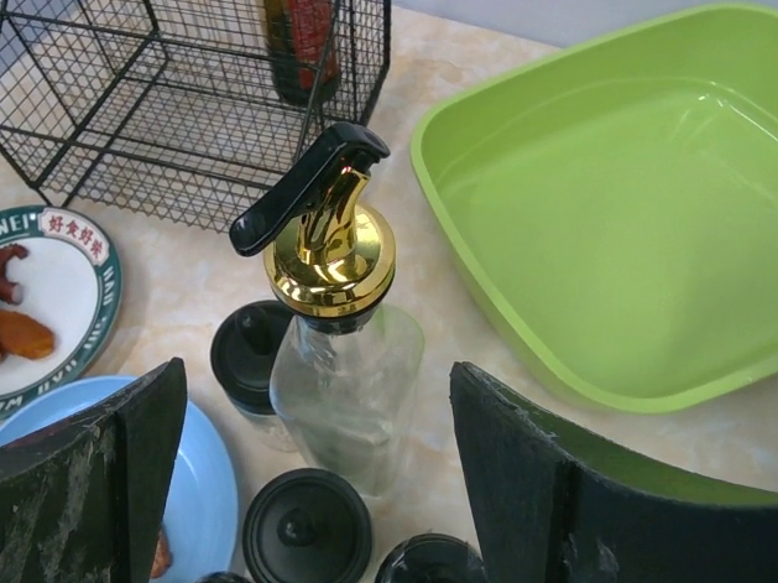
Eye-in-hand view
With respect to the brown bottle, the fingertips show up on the right side of the frame.
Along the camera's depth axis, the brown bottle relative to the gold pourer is farther.
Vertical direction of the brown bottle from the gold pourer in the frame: up
